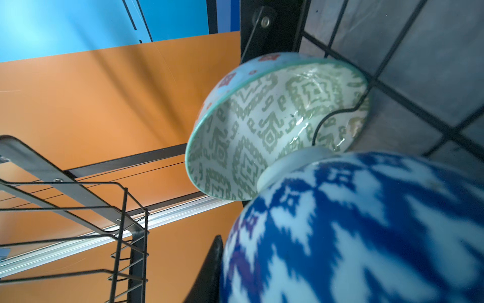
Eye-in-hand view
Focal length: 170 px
With respect to the gripper, is the bowl seen at (264, 108) located on the left or on the right? Right.
Hand frame: the bowl seen at (264, 108)'s up/down offset from the tool axis? Round it. 2 inches up.
If the gripper moves 6.6 inches in the direction it points, is it still short of the bowl seen at (264, 108), or not? Yes or no? No.
